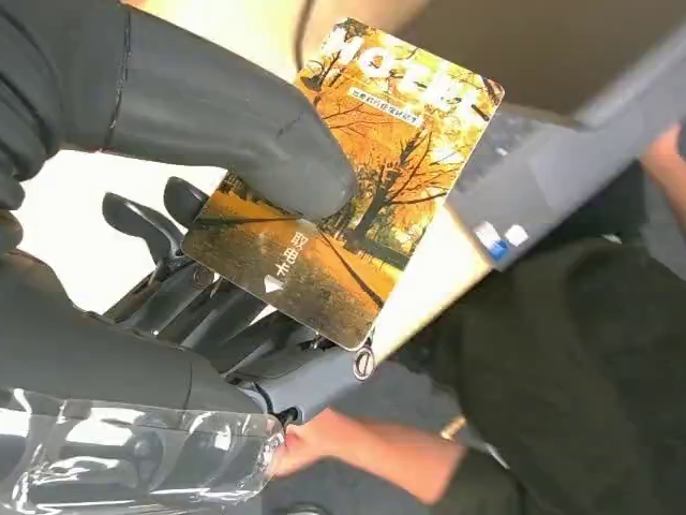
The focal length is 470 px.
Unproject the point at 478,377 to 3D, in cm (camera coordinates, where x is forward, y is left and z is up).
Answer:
(64.8, -18.9, -16.7)

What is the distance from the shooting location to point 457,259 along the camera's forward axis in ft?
1.635

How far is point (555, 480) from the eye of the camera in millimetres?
540

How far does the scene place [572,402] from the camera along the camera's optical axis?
559 millimetres

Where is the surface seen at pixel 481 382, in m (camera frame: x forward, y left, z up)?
(0.642, -0.192, -0.173)

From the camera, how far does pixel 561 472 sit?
53.9 centimetres

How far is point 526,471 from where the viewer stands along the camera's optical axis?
1.855 ft

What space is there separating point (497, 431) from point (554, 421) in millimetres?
77

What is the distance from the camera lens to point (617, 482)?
50.0 centimetres

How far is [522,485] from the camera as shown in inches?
22.22

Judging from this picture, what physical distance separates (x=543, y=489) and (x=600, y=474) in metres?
0.068

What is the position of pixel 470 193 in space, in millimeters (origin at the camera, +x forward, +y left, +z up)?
(460, -125, 63)

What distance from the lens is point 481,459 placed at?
591 mm

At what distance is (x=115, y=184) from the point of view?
0.344 meters
